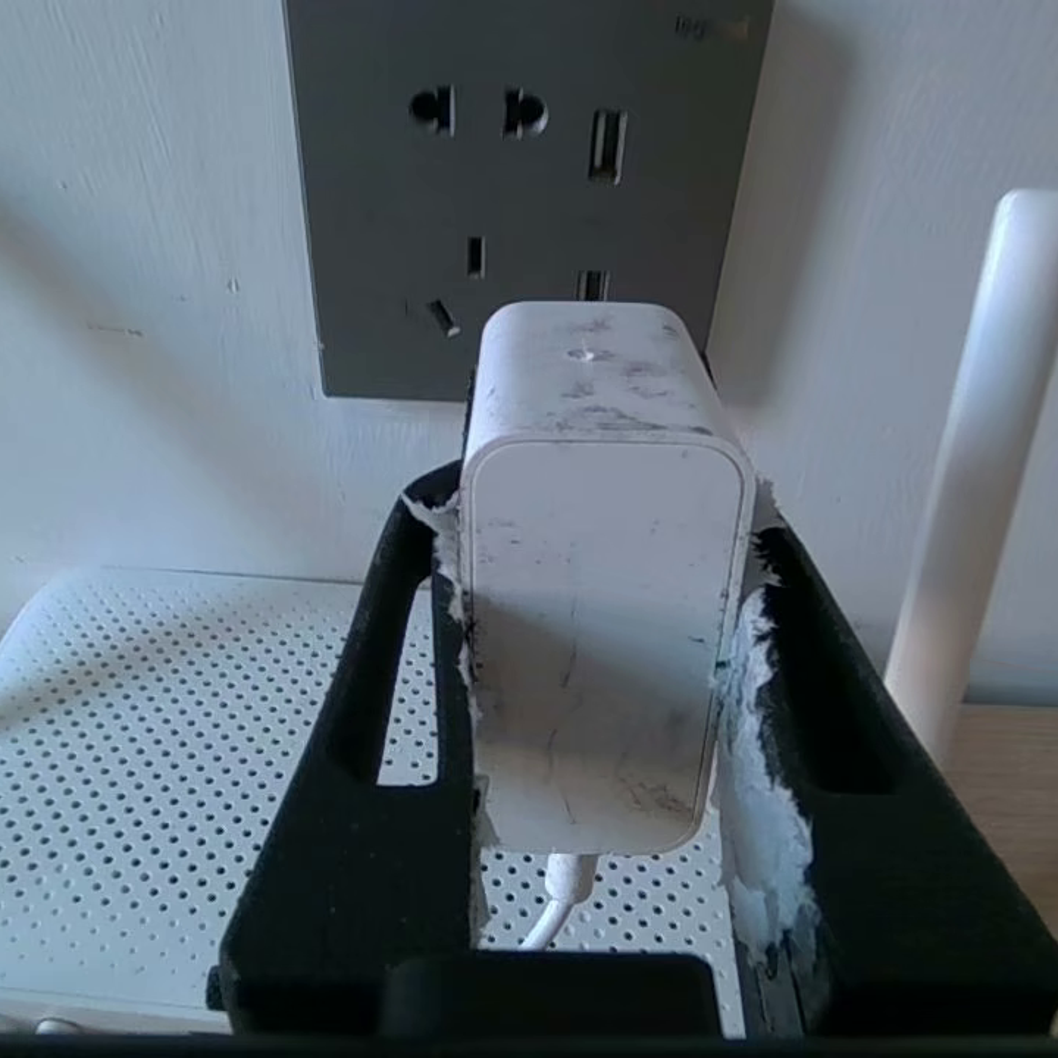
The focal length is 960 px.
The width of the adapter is 2.9 cm.
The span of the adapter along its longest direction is 7.0 cm.
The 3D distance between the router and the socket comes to 16.6 cm.
